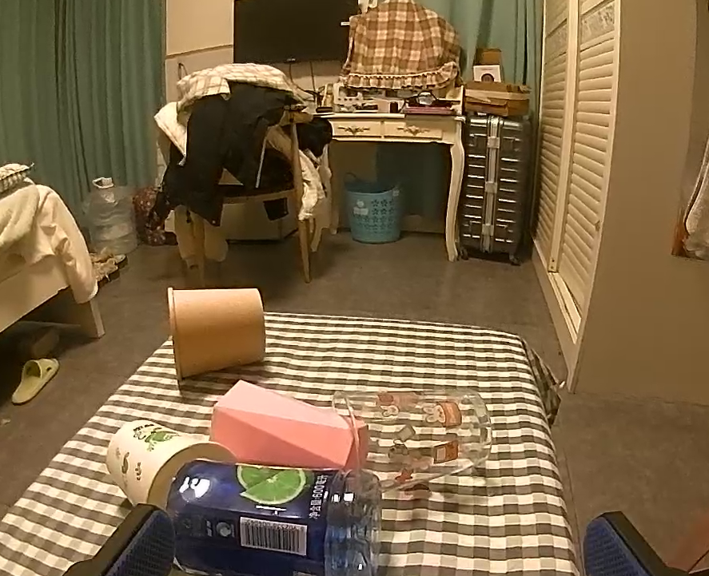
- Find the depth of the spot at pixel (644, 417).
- 1155 mm
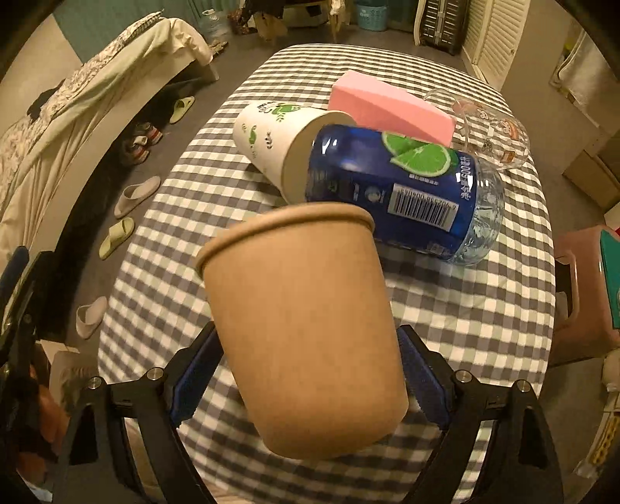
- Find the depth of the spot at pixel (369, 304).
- 82 mm
